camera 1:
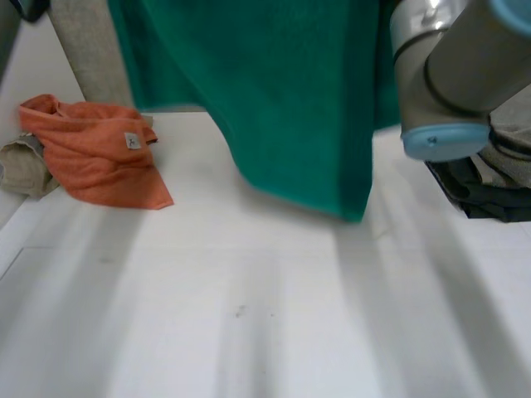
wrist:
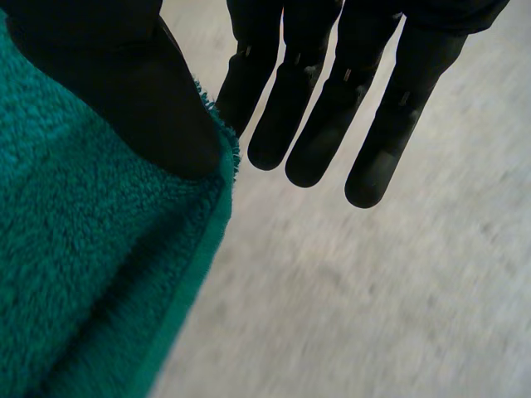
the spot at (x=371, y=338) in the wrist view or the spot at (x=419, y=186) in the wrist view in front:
the spot at (x=371, y=338) in the wrist view
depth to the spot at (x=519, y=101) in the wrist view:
0.739 m
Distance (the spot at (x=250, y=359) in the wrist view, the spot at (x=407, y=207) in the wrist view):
0.396 m
